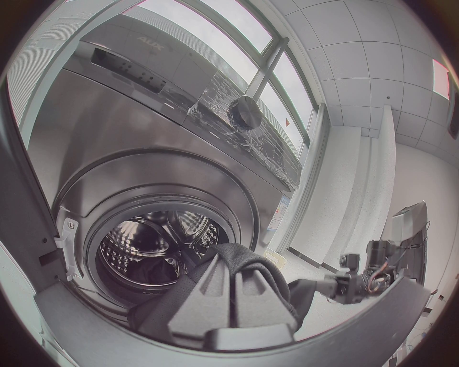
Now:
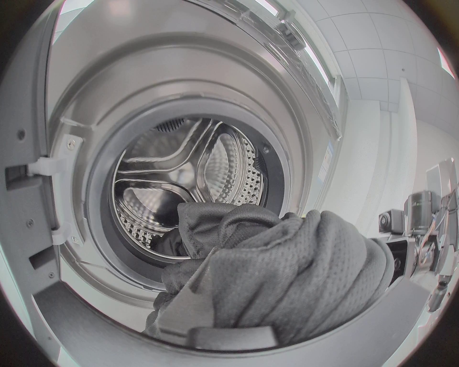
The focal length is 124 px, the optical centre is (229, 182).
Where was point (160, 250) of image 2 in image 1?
[135, 276]
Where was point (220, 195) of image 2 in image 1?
[190, 228]
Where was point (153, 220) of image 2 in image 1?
[129, 245]
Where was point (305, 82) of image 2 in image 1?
[255, 159]
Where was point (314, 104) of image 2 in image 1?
[264, 175]
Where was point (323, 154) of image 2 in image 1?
[274, 210]
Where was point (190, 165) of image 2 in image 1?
hidden
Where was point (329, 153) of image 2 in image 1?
[282, 206]
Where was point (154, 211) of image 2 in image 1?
[130, 238]
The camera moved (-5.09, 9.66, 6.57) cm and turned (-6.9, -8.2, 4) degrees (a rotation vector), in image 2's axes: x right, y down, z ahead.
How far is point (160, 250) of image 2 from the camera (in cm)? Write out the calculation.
Match in image 1: (135, 276)
Lens distortion: too large to triangulate
Depth by eye ~ 27.5 cm
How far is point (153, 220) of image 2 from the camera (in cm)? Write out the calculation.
Match in image 1: (129, 245)
Lens distortion: too large to triangulate
Depth by eye ~ 42.1 cm
